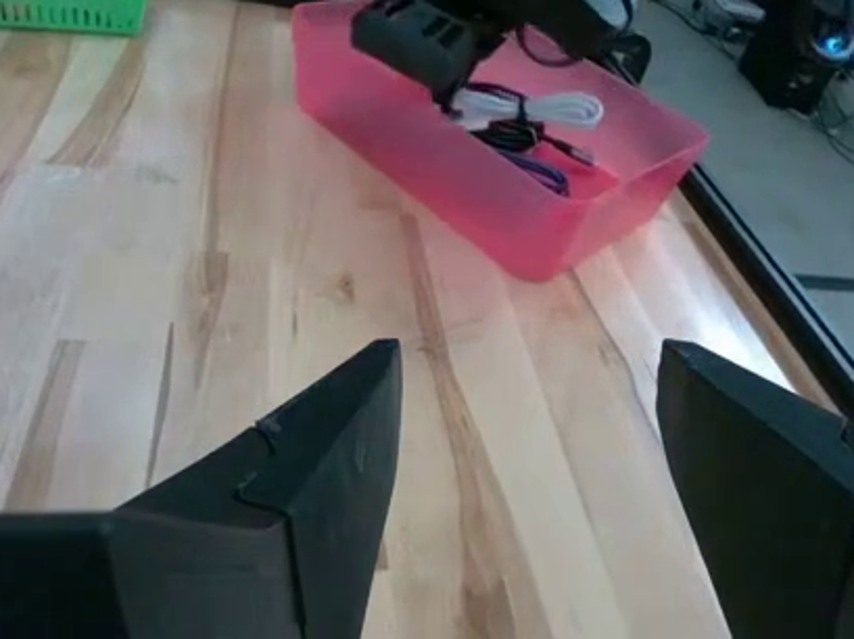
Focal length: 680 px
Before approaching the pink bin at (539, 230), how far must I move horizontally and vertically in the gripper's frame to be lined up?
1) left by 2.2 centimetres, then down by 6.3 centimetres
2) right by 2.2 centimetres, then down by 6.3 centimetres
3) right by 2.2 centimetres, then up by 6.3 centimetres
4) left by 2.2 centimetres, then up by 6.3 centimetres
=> 2
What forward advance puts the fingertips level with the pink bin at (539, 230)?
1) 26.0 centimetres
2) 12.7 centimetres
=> 1
